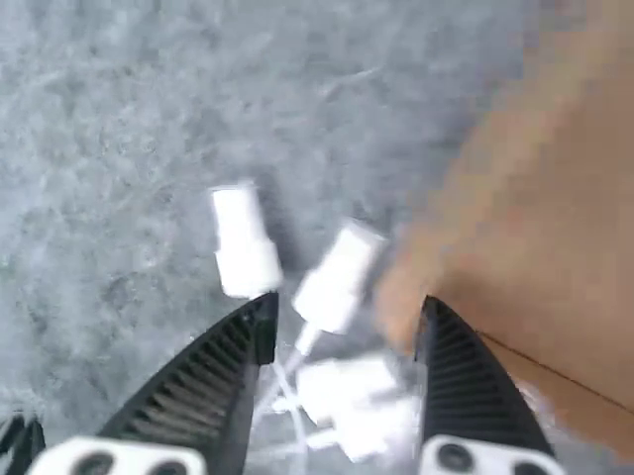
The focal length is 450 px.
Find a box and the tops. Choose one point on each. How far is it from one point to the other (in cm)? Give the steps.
Box: pixel (535, 218), depth ≈ 18.6 cm
Tops: pixel (335, 282), depth ≈ 18.6 cm
Offset across the image ≈ 8.7 cm
Depth offset = 18.6 − 18.6 = 0.0 cm
Distance = √(offset across the image² + depth offset²) = √(8.7² + 0.0²) = 8.7 cm
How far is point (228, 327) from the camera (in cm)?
11.5
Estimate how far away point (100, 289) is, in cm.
19.7
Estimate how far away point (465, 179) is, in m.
0.183
